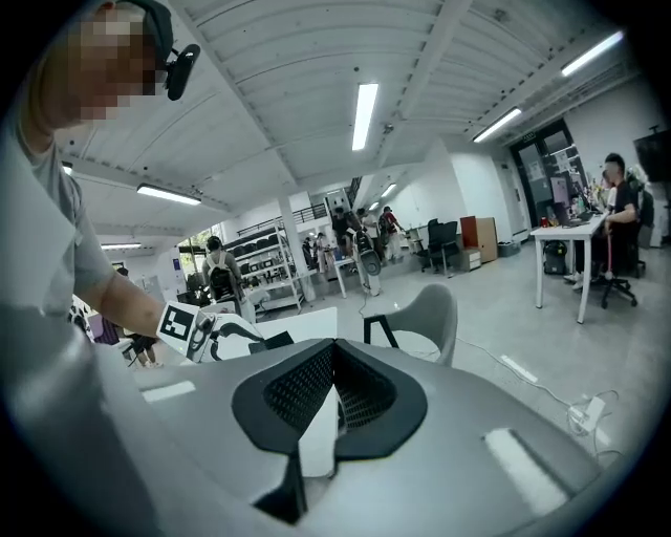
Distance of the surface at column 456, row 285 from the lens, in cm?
about 214.6 cm
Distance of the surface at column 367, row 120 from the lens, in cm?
about 152.2 cm
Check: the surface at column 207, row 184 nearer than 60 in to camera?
no
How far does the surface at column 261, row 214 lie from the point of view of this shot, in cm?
about 485.4 cm
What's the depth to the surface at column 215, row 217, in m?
about 3.656 m
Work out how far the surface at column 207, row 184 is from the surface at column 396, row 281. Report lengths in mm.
about 4313 mm
